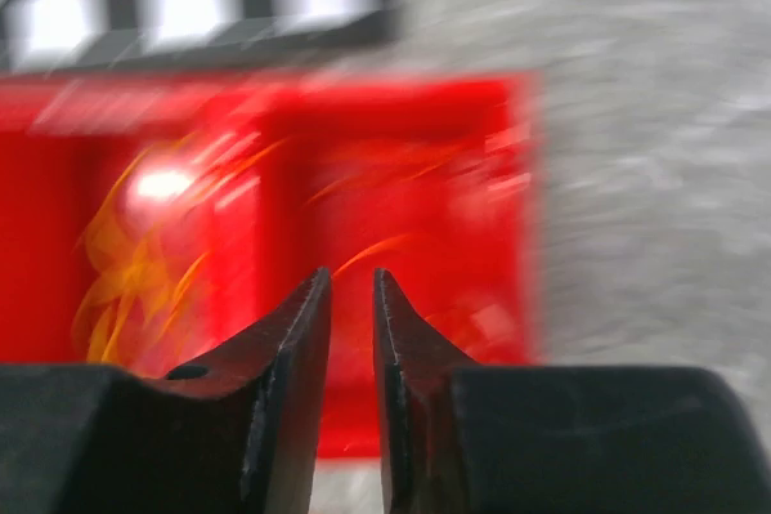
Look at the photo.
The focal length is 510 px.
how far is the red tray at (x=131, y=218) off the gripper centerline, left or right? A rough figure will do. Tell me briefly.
Estimate: 5 inches to the left.
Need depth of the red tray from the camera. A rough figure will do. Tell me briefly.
It's 11 inches away.
